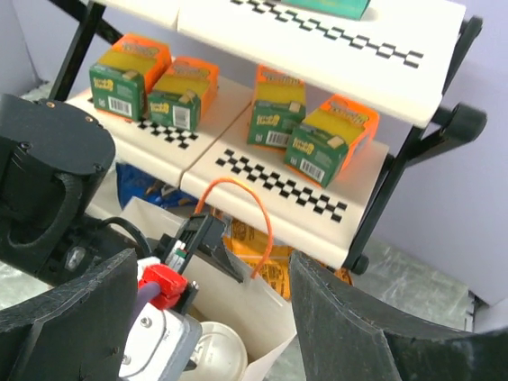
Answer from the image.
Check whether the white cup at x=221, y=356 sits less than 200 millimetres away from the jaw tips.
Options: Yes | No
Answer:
No
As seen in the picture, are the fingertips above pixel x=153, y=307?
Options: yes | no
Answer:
yes
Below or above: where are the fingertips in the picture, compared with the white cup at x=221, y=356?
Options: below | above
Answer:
above
